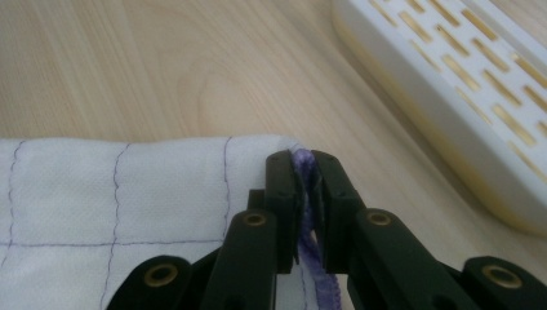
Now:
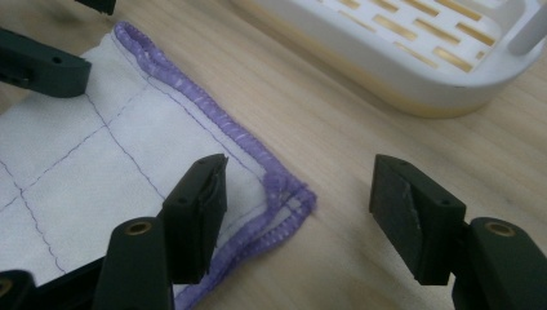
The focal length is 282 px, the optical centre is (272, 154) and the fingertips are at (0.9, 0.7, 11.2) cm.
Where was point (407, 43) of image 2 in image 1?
[523, 147]
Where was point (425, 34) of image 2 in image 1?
[542, 139]
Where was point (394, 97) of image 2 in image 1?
[491, 200]
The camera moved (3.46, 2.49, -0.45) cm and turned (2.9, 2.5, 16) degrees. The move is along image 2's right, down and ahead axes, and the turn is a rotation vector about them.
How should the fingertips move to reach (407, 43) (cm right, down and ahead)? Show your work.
Match in image 1: (523, 147)
Lens distortion: small
Without the rotation = (523, 147) rotated by (-2.9, -2.5, -16) degrees = (491, 97)
Disparity in x = 491 - 407 = 84 px
Pixels from centre = 491 - 272 = 219 px
Depth = (focal length * move right - pixels from centre * move ahead) / disparity = (282 * 3.46 - 219 * (-0.45)) / 84 = (975.72 - (-98.55)) / 84 = 1074.27 / 84 = 12.8 cm
Right of the camera = (x - centre x) * depth / focal length = (407 - 272) * 12.8 / 282 = 6.1 cm
Down from the camera = (y - centre y) * depth / focal length = (43 - 154) * 12.8 / 282 = -5.0 cm
From the fingertips = (right, down, depth) - fingertips = (6.1, -5.0, 12.8) - (0.9, 0.7, 11.2) = (5.2, -5.7, 1.6) cm
Would closing now pinch that exact spot? no
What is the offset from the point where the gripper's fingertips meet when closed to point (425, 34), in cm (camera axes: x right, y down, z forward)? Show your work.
Match in image 1: (542, 139)
Lens distortion: small
Without the rotation = (542, 139) rotated by (-2.9, -2.5, -16) degrees = (506, 85)
Disparity in x = 506 - 425 = 81 px
Pixels from centre = 506 - 272 = 234 px
Depth = (focal length * move right - pixels from centre * move ahead) / disparity = (282 * 3.46 - 234 * (-0.45)) / 81 = (975.72 - (-105.3)) / 81 = 1081.02 / 81 = 13.3 cm
Right of the camera ≈ 7.3 cm
Down from the camera ≈ -5.8 cm
From the fingertips = (right, down, depth) - fingertips = (7.3, -5.8, 13.3) - (0.9, 0.7, 11.2) = (6.4, -6.5, 2.1) cm
Would closing now pinch that exact spot? no
